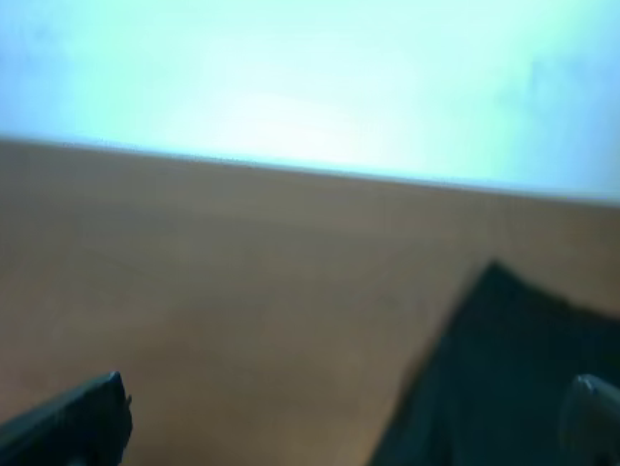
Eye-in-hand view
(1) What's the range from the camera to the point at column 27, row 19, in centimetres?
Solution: 68.2 cm
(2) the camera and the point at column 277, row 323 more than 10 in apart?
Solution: yes
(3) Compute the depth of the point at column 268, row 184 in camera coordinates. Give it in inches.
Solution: 26.9 in
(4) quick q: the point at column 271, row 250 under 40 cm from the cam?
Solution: no
